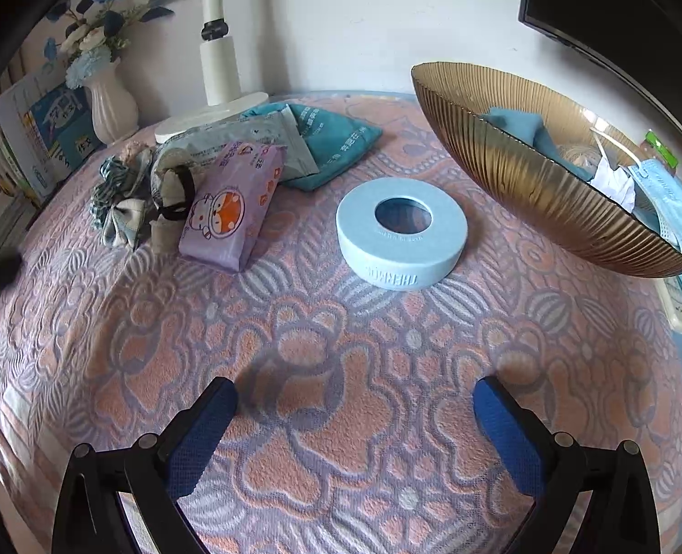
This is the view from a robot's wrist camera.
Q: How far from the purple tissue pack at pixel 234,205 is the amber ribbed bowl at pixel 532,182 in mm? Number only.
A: 146
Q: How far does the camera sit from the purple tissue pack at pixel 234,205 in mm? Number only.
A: 141
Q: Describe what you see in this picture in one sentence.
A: Two open gripper jaws with blue pads hover over a table covered with a pink and grey patterned cloth, on which sit a light blue ring-shaped object, some soft packets, a pile of fabric hair ties and an amber ribbed bowl, with a white vase of flowers and books at the left.
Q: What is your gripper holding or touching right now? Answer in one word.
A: Nothing
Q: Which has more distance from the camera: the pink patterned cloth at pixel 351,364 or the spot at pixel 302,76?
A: spot at pixel 302,76
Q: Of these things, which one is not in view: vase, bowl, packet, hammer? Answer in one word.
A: Hammer
